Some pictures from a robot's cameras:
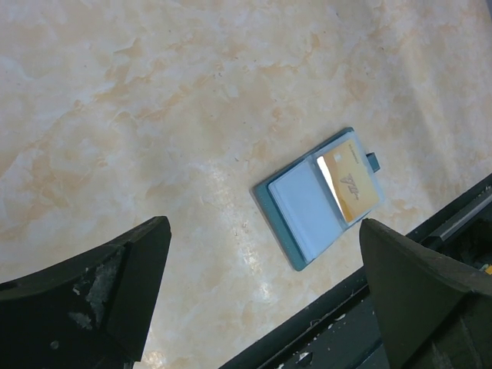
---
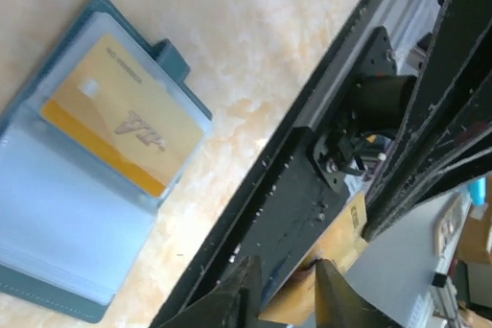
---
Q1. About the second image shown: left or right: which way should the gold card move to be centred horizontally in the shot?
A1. right

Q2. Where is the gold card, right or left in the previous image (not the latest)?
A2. right

